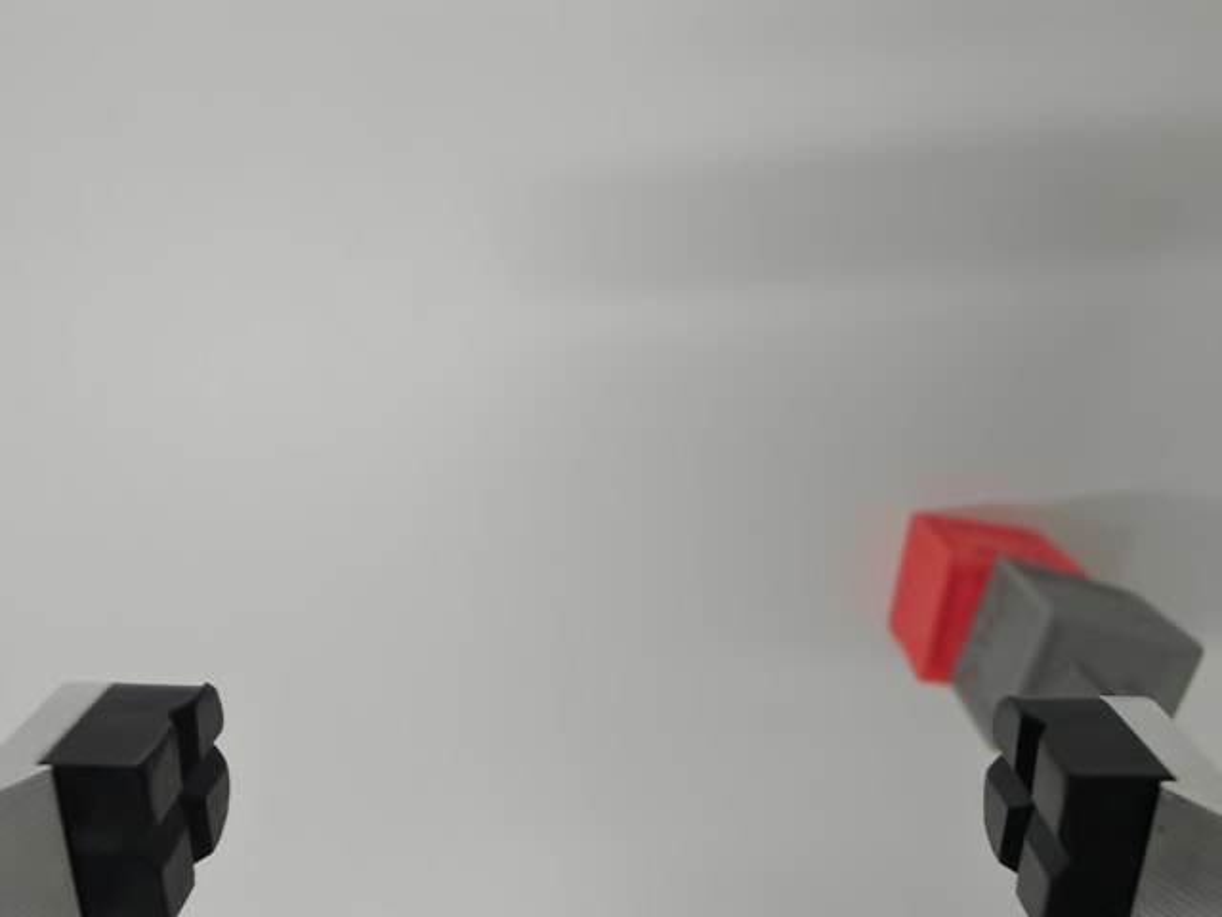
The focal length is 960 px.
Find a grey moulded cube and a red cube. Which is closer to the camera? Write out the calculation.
Grey moulded cube: pixel (1054, 635), depth ≈ 32.0 cm
Red cube: pixel (948, 553), depth ≈ 37.2 cm
Comparison: 32.0 < 37.2
Closer to the camera: grey moulded cube
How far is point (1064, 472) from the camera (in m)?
0.413
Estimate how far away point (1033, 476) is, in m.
0.414
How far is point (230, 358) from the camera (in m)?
0.414
